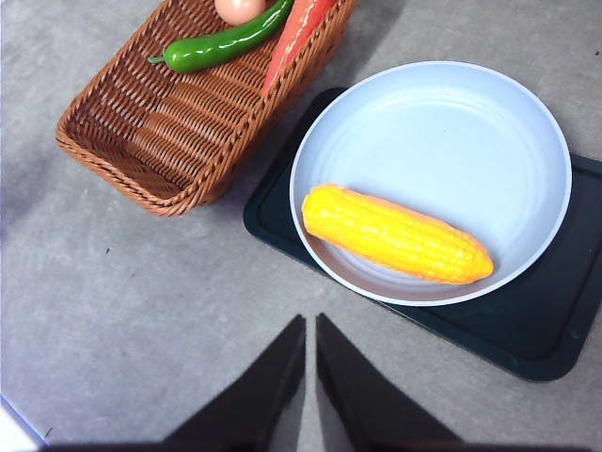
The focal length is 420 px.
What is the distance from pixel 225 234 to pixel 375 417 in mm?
313

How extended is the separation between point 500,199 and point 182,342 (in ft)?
0.88

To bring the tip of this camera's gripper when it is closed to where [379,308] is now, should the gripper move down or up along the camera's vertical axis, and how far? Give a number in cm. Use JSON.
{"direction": "down", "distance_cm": 3.1}

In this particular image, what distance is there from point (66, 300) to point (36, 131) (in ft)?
0.78

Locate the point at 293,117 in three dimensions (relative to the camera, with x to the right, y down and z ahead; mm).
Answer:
(-15, -102, 401)

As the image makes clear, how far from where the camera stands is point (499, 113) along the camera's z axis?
0.33 meters

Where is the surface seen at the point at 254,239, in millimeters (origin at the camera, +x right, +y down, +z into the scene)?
(-46, 13, 362)

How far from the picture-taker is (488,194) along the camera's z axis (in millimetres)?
313

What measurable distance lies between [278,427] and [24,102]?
0.61 meters

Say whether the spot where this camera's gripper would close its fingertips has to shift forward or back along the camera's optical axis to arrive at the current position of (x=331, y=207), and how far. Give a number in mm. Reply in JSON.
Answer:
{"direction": "forward", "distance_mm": 172}

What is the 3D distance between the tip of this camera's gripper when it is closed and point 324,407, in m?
0.03

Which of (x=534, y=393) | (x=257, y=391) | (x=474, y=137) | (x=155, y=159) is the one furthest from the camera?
(x=155, y=159)

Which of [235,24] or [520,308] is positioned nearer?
[520,308]

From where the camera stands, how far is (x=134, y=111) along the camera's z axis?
434 mm

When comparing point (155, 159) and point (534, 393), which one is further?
point (155, 159)

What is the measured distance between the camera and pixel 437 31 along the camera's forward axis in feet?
1.29

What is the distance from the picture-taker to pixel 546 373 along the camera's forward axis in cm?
26.0

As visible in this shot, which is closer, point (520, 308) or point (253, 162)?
point (520, 308)

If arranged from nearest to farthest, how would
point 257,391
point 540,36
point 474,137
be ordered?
point 257,391 < point 474,137 < point 540,36

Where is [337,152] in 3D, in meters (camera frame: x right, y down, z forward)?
(0.024, -0.062, 0.359)

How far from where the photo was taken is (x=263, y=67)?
424 millimetres

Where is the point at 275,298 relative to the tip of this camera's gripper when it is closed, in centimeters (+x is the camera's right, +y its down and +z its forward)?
(-2.7, 2.8, 21.2)

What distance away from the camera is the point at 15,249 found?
43.7 centimetres

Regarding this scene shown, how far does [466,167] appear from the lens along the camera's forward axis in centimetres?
32.7

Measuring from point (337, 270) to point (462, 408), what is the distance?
11.8cm

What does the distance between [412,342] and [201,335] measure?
0.538 feet

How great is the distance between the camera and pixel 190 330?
1.131ft
